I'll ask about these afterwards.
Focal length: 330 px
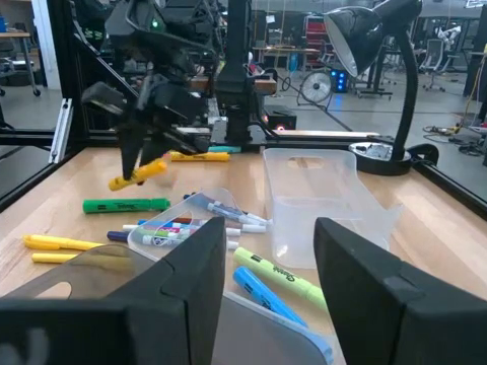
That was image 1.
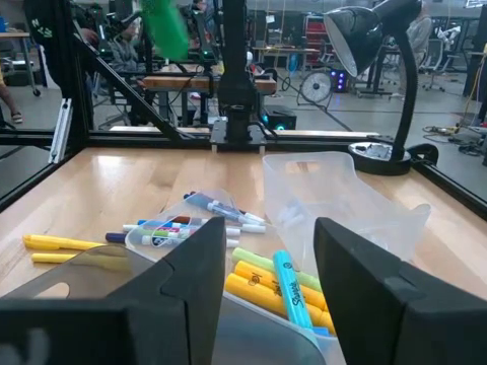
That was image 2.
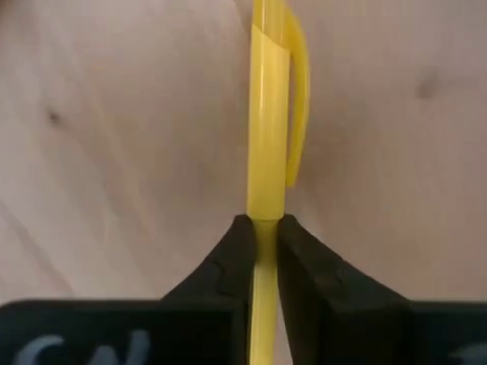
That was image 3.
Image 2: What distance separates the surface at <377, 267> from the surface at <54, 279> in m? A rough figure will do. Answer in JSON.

{"value_m": 0.33}

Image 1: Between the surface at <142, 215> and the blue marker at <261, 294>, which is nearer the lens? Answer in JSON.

{"value": "blue marker at <261, 294>"}

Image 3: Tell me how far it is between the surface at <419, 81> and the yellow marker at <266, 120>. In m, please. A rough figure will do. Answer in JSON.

{"value_m": 0.06}

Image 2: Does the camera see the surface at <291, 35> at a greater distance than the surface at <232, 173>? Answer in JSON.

{"value": true}

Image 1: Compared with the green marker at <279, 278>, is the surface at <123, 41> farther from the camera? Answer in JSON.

{"value": true}

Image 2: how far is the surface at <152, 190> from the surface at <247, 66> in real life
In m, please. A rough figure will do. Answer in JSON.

{"value_m": 0.32}

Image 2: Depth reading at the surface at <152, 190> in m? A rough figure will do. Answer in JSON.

{"value_m": 0.56}

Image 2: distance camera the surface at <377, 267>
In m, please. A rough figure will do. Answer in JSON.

{"value_m": 0.07}

